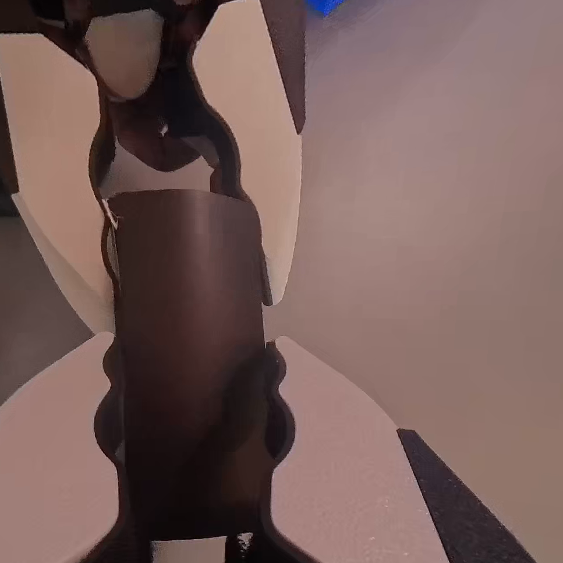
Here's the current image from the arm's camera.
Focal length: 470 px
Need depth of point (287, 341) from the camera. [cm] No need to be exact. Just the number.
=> 12
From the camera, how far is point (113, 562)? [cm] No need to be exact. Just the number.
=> 6
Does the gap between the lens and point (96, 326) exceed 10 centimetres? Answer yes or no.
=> yes
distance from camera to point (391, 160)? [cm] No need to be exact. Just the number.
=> 32
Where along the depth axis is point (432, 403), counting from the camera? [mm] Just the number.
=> 282
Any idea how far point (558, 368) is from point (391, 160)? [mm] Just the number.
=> 160
